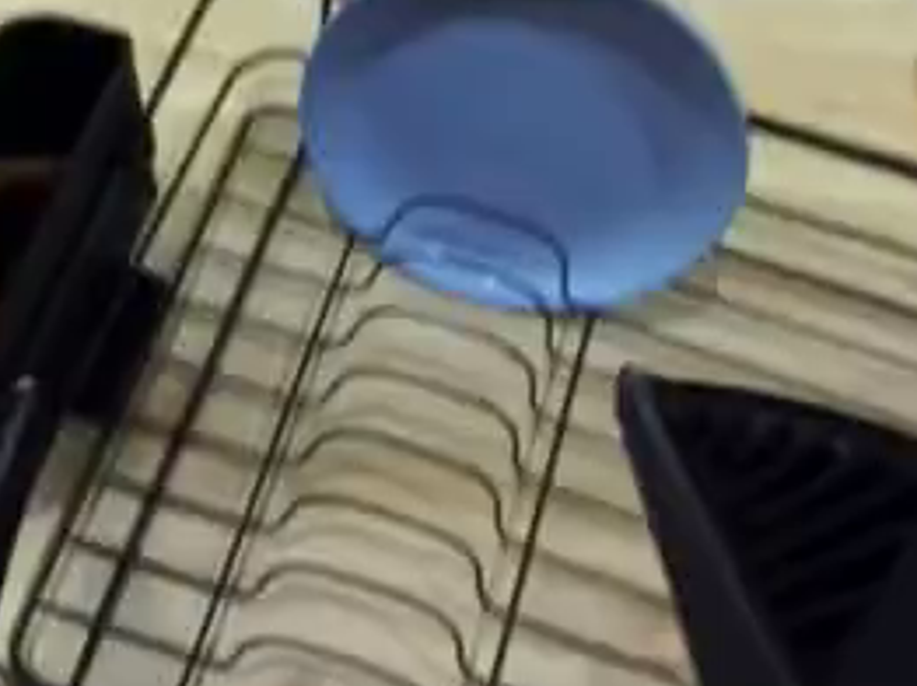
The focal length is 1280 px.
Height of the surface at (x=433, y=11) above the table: 0.124 m
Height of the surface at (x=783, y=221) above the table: 0.000 m
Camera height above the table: 0.508 m
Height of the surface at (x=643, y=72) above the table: 0.121 m
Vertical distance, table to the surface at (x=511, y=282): 0.017 m
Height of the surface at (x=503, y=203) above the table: 0.042 m
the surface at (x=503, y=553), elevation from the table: 0.000 m
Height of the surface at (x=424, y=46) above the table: 0.105 m
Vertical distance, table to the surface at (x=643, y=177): 0.075 m
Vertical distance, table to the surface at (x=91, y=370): 0.044 m
